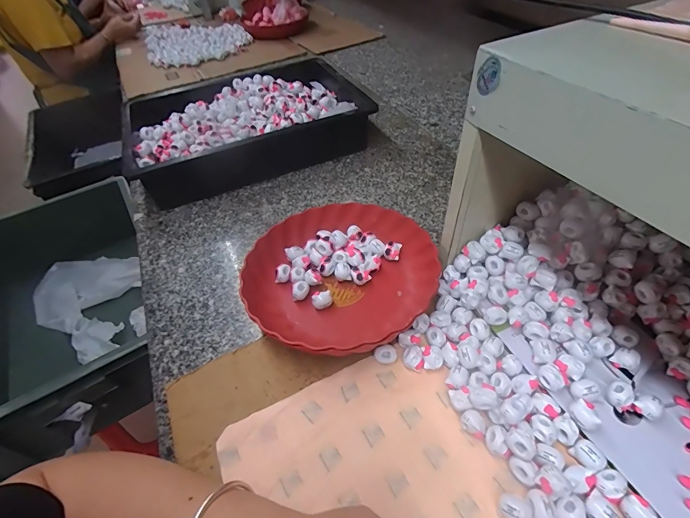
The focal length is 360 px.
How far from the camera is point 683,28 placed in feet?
0.905

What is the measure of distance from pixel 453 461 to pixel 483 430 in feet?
0.133

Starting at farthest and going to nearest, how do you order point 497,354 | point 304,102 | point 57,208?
point 57,208, point 304,102, point 497,354

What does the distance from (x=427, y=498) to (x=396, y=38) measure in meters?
1.234

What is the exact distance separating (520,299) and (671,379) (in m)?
0.156

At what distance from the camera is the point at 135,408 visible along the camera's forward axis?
0.618 meters

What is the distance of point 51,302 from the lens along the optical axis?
0.798 metres

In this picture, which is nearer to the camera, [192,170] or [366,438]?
[366,438]

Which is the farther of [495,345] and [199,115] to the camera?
[199,115]

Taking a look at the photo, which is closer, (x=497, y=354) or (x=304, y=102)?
(x=497, y=354)

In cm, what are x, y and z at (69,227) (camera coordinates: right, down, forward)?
(-64.3, -7.2, 84.3)

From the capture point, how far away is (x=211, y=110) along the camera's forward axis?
72.0cm

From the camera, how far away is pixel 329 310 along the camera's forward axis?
0.455 meters

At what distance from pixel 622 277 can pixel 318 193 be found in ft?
1.472

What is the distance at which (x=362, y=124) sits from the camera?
2.171 ft

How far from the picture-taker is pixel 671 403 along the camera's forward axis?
0.348 metres

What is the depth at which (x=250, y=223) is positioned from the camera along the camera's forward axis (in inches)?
23.45

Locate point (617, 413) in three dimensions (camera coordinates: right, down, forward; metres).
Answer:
(0.259, 0.147, 0.343)

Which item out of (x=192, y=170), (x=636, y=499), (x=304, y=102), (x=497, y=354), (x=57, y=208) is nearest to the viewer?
(x=636, y=499)

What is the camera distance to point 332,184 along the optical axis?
2.148 feet

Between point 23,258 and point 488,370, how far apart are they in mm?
1013

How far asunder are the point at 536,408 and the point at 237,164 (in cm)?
55.7

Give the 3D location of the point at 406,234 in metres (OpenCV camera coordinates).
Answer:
(0.085, -0.035, 0.501)
